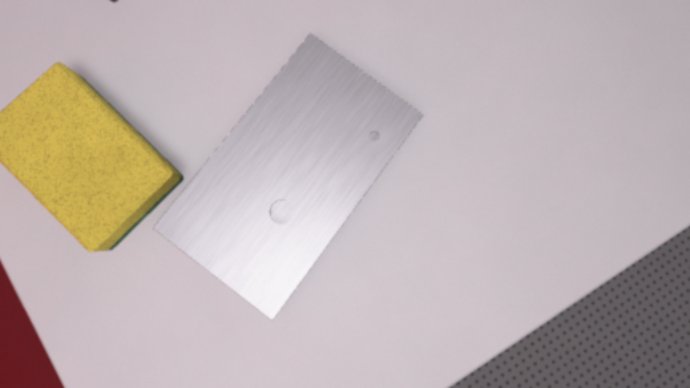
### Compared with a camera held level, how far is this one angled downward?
84 degrees

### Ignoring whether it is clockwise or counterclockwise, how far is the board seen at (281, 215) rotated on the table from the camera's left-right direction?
54 degrees

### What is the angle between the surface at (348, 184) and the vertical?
90 degrees

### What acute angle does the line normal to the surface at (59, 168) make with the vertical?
0 degrees

